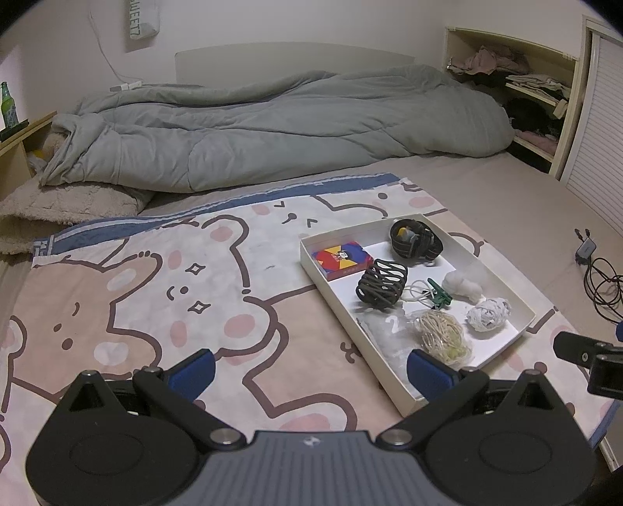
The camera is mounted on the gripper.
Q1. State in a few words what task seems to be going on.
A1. Sorting cables and small items

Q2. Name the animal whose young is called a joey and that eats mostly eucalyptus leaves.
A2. It is the koala.

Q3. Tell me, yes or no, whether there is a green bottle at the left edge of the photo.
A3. Yes, there is a green bottle at the left edge.

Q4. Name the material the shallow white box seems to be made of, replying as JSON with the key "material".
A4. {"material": "cardboard"}

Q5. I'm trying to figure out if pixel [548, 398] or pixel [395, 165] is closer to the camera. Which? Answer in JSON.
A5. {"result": "pixel [548, 398]"}

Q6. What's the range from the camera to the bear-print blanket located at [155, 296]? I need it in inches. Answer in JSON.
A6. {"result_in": 18}

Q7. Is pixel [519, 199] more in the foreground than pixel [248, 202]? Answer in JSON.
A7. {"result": false}

